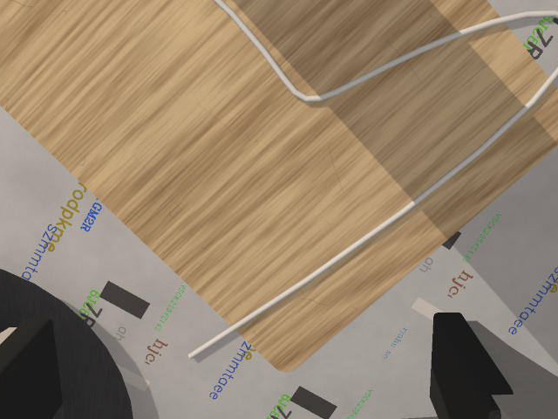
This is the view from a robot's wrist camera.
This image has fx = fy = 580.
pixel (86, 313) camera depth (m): 0.421
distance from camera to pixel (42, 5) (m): 0.369
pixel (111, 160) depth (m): 0.393
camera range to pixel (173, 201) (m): 0.400
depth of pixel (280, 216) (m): 0.401
